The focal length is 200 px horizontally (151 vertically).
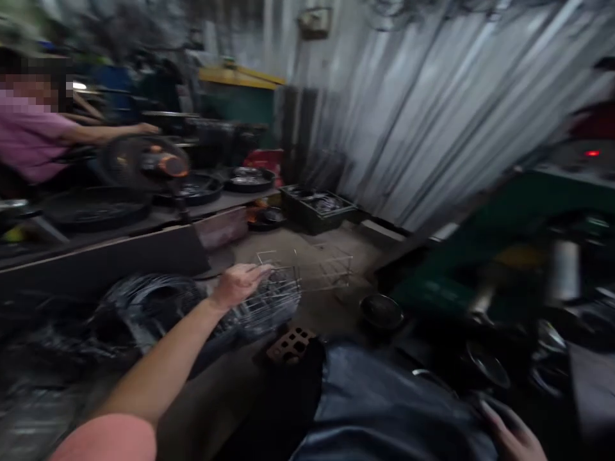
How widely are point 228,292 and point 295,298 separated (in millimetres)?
453

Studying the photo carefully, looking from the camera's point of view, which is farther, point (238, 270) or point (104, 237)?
point (104, 237)

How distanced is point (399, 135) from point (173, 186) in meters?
1.237

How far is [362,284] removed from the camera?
1.129m

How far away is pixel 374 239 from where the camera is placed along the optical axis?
1.550m

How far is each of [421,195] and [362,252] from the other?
0.639 m

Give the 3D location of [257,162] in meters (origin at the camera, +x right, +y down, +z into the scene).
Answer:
(-0.347, -0.627, 1.448)

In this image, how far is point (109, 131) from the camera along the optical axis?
963 millimetres

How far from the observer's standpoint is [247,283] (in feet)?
1.098

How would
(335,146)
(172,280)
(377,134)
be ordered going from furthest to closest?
(335,146), (377,134), (172,280)

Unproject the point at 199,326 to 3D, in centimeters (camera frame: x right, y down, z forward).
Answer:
(-17.1, 20.1, 31.8)

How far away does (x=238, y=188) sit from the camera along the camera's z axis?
1328 mm

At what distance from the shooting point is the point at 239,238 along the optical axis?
1426mm

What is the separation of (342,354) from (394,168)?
1.342 metres

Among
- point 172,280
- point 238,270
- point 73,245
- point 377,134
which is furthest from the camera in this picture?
point 377,134

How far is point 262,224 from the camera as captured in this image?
1485 millimetres

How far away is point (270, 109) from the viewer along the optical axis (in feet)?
4.503

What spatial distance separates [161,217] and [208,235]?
0.244 meters

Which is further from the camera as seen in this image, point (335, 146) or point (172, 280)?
point (335, 146)

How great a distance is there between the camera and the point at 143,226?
953 mm

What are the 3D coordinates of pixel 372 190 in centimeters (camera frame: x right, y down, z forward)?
(48.6, -39.2, 153.3)

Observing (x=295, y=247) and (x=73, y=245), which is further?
(x=295, y=247)

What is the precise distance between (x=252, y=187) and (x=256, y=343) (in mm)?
1165
